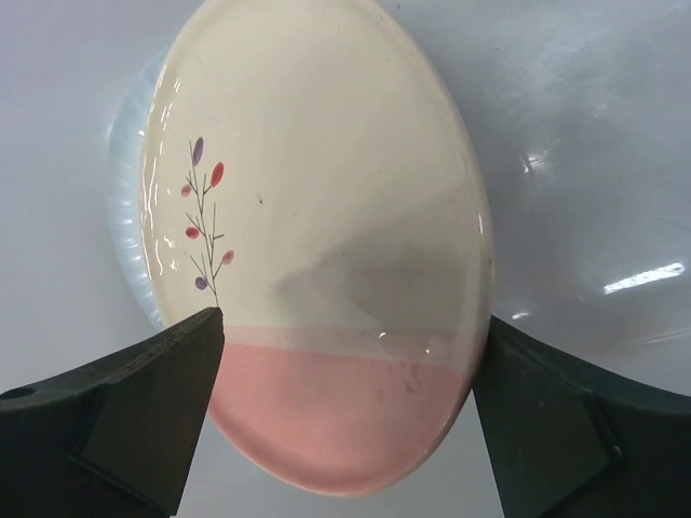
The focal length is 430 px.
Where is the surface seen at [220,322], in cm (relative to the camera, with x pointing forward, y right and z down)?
(14.8, -4.4, 2.0)

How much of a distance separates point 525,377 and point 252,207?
0.420 ft

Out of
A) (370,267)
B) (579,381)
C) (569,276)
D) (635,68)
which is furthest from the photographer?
(569,276)

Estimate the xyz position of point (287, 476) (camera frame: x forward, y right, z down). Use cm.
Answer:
(17.6, -2.4, 8.9)

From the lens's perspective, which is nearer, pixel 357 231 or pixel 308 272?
pixel 357 231

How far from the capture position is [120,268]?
0.876ft

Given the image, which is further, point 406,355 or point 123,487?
point 406,355

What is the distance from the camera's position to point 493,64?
18.5 cm

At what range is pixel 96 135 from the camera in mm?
268

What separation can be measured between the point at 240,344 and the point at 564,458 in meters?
0.147

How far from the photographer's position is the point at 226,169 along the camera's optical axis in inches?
7.49

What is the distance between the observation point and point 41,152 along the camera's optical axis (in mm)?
249

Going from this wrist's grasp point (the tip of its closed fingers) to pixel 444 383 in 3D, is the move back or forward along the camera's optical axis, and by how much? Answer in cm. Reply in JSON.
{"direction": "back", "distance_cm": 2.4}

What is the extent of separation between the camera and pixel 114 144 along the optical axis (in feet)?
0.863

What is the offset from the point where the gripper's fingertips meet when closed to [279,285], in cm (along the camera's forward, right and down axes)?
(2.6, -2.6, -1.0)

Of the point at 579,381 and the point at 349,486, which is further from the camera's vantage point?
the point at 349,486

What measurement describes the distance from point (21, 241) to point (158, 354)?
193mm

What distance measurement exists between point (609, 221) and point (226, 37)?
0.179 m

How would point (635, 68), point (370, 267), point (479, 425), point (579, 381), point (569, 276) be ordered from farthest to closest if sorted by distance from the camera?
point (479, 425)
point (569, 276)
point (635, 68)
point (370, 267)
point (579, 381)

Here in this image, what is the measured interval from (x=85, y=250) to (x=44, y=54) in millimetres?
108

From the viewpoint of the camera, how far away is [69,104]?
25.0 cm

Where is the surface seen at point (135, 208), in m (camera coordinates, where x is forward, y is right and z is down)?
(0.241, -0.120, -0.031)

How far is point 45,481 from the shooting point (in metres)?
0.064

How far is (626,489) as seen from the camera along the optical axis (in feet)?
0.210

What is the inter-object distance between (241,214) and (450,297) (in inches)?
4.18

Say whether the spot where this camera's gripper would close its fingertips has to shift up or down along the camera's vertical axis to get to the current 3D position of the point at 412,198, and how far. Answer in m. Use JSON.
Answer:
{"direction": "up", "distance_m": 0.038}

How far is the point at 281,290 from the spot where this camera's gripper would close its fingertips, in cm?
3.7
